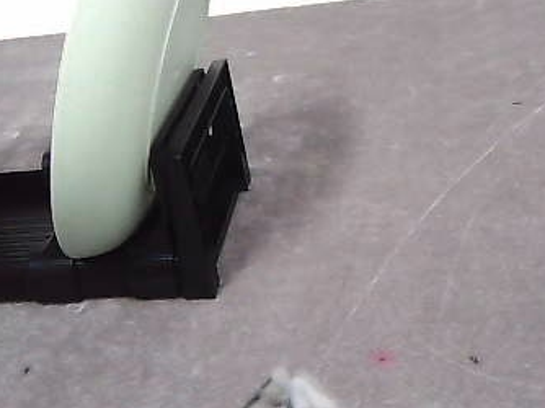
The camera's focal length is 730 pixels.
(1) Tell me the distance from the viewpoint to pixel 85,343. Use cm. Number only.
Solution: 34.3
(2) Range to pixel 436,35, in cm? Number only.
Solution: 62.9
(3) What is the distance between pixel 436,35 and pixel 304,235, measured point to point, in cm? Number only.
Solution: 30.9
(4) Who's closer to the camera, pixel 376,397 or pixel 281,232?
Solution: pixel 376,397
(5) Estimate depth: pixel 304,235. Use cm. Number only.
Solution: 39.3
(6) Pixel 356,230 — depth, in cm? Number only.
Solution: 39.0
